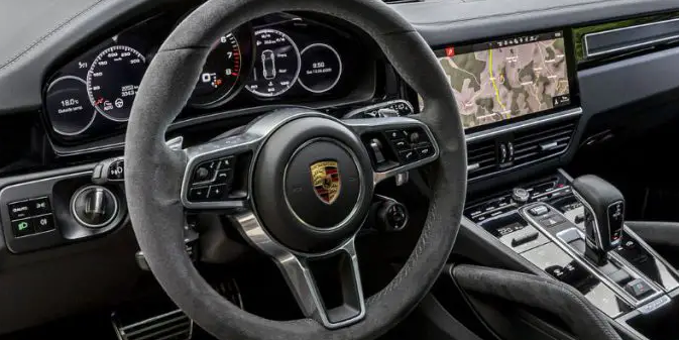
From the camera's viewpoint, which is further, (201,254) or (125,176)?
(201,254)

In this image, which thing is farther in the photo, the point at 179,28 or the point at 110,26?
the point at 110,26

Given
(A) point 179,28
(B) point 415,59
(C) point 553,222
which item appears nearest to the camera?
(A) point 179,28

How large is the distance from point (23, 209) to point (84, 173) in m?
0.12

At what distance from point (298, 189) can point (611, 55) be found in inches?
63.7

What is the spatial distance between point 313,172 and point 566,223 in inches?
48.1

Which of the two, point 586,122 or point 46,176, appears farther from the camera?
point 586,122

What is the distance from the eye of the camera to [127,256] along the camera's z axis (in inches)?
68.1

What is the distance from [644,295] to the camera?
85.2 inches

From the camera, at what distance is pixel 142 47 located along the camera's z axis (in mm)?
1669

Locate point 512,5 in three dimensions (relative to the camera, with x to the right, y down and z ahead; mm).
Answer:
(496, -472, 2401)

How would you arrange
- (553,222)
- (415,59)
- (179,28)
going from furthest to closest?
(553,222), (415,59), (179,28)

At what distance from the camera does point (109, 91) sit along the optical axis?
1.65 metres

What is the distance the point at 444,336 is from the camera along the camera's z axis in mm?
2239

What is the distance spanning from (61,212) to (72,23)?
1.16 ft

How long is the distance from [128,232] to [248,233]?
0.40 m

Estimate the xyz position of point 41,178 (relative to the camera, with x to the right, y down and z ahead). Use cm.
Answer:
(-54, 1, 156)

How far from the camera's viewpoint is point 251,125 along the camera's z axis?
142cm

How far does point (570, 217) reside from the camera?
7.89ft

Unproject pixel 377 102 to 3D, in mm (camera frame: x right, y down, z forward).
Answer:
(87, -153, 1902)

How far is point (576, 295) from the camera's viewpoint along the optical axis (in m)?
1.89

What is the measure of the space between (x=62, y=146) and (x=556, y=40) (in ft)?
4.85

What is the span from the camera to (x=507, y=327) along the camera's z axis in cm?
212
